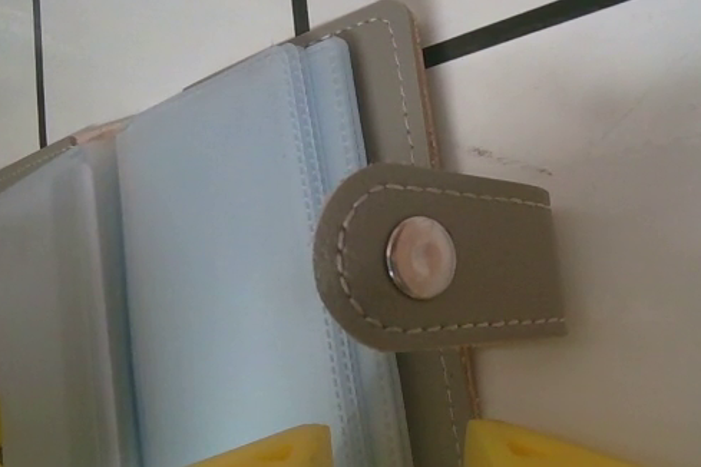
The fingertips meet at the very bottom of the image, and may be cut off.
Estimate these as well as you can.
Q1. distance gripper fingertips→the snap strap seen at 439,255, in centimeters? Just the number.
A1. 4.6

